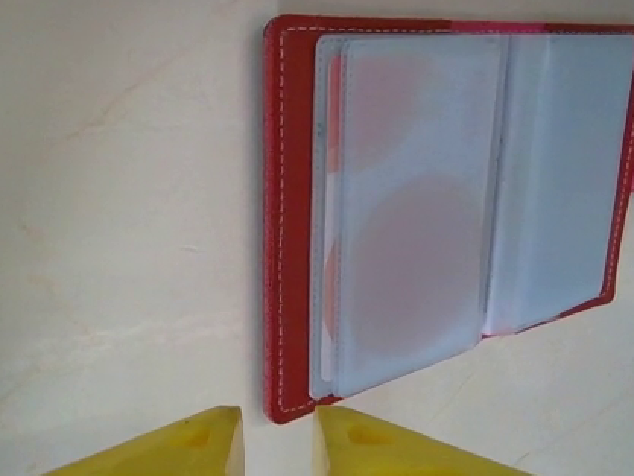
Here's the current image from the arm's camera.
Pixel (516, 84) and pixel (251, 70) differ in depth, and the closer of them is pixel (251, 70).
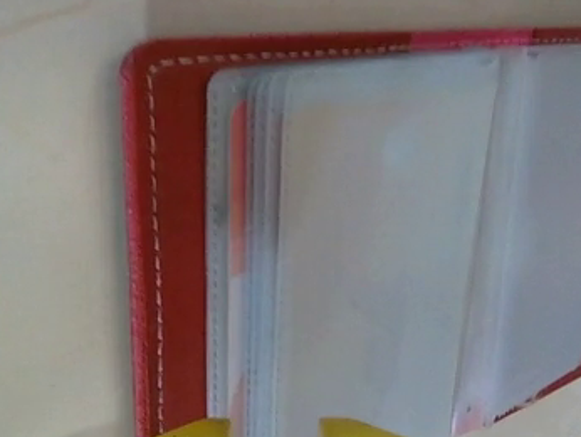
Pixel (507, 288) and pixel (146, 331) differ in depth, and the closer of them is pixel (146, 331).
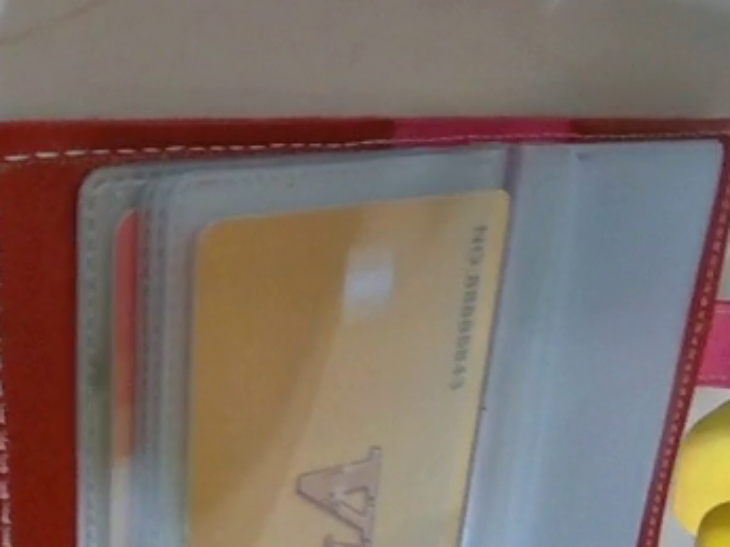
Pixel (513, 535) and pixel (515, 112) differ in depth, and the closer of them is pixel (515, 112).
